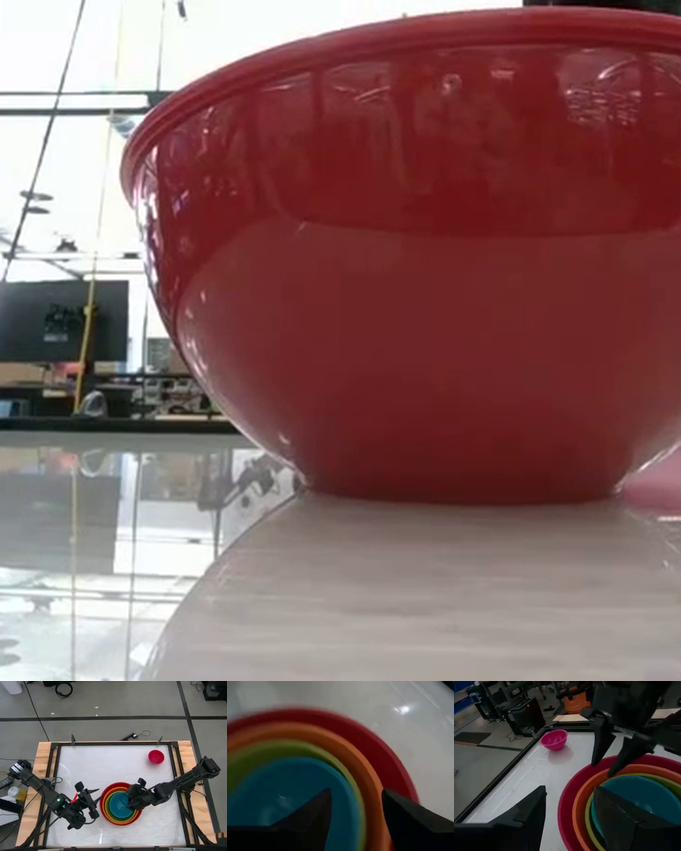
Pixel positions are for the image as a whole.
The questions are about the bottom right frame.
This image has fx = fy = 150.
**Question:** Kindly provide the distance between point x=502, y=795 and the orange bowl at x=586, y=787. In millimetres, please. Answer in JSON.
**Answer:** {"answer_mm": 338}

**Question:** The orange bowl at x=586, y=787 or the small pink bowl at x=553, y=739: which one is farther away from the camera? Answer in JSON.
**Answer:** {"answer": "small pink bowl"}

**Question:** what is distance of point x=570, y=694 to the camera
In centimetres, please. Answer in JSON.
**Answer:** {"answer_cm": 247.6}

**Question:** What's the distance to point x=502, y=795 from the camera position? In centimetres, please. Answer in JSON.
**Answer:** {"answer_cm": 52.4}

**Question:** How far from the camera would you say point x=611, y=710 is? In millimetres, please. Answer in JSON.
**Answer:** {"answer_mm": 199}

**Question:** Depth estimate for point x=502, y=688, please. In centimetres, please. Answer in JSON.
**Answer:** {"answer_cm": 310.2}

